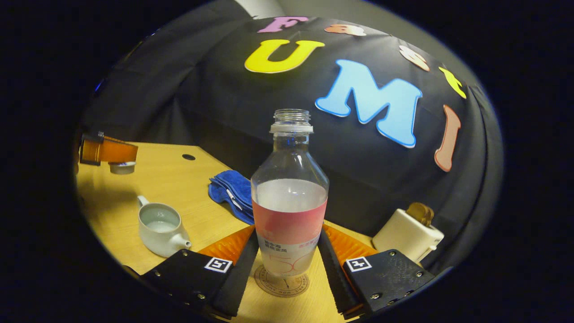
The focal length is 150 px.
between the point at (352, 182) and the point at (231, 265) which is further from camera
The point at (352, 182).

between the point at (253, 98) and the point at (362, 138) which is further from camera
The point at (253, 98).

between the point at (182, 235) and the point at (198, 72) which is further from camera
The point at (198, 72).

